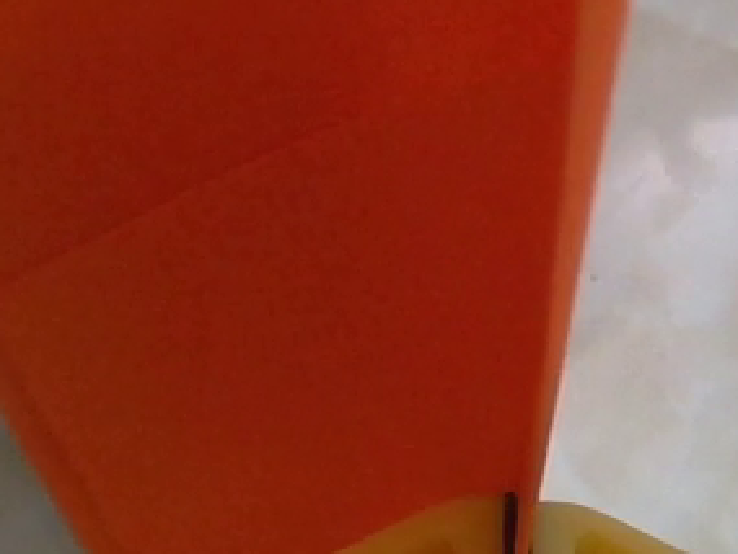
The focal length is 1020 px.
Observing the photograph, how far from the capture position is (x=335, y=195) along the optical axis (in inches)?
3.66

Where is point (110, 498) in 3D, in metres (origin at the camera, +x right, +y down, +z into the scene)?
(-0.022, 0.019, 0.094)

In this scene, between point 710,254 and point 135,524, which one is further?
point 710,254

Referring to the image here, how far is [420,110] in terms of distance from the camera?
0.308 ft

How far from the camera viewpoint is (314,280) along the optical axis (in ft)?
0.311

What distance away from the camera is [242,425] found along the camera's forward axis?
0.317 feet

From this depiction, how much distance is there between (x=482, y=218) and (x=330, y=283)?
0.017 metres

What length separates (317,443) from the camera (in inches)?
3.96

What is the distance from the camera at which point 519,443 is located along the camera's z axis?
11.2 cm

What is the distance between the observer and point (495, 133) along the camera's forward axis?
0.099 metres

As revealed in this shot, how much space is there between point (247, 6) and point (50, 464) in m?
0.041

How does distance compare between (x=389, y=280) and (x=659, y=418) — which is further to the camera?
(x=659, y=418)

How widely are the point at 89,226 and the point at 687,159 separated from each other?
6.5 cm

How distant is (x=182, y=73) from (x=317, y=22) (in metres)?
0.012

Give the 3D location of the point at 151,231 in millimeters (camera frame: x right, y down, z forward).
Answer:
(-18, -4, 87)

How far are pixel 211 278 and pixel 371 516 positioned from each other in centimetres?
3.2

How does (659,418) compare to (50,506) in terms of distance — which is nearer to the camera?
(50,506)

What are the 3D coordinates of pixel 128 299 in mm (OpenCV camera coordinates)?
(-20, 2, 88)

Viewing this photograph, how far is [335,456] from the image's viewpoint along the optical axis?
10.2 cm

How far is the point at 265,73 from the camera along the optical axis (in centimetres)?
8.6

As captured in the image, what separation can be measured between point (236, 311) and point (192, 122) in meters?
0.018
